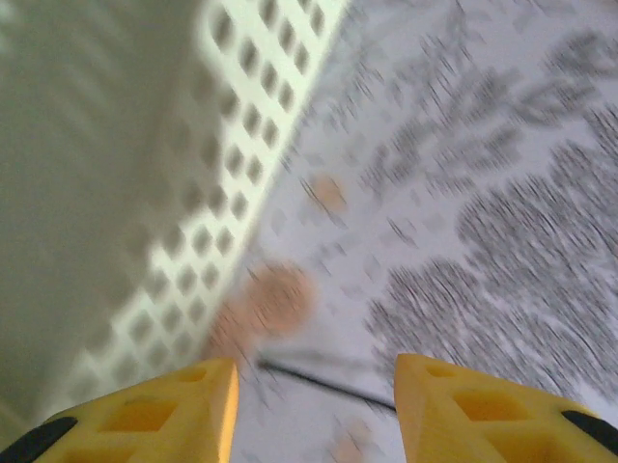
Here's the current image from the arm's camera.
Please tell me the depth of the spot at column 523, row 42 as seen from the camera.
around 13.7 centimetres

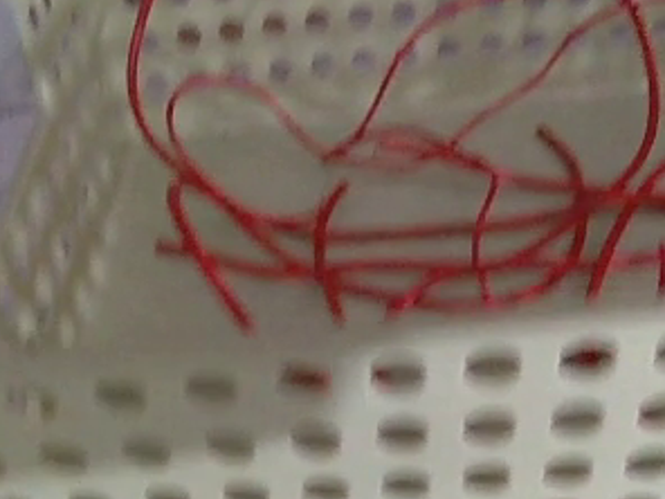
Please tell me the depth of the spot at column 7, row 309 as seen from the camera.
around 20.9 centimetres

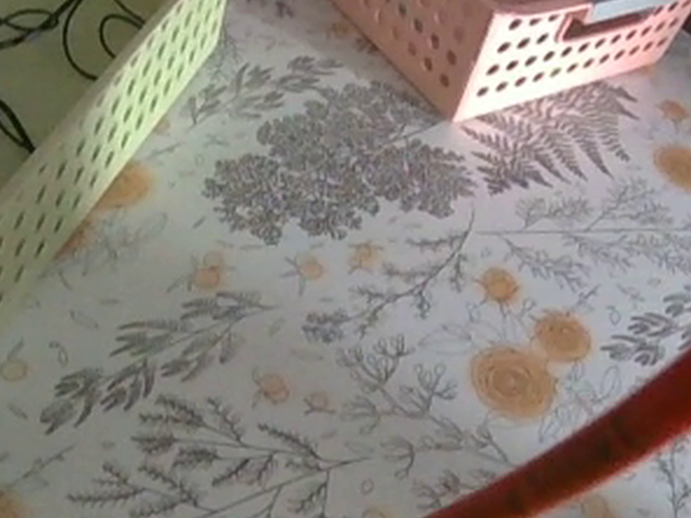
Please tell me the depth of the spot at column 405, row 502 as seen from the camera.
around 34.9 centimetres

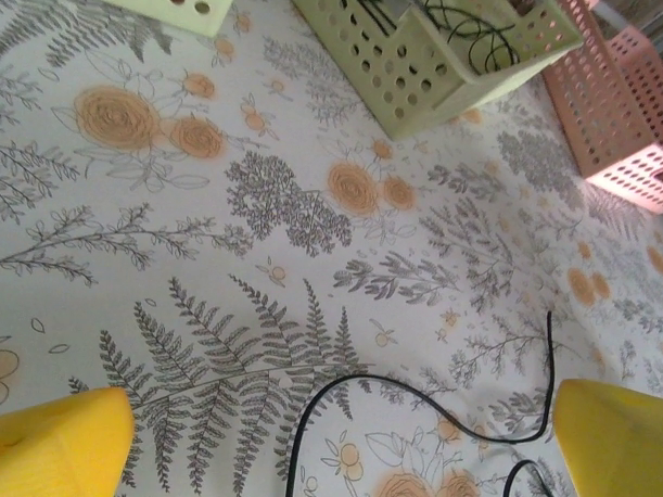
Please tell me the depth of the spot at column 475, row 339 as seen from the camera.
around 29.3 centimetres

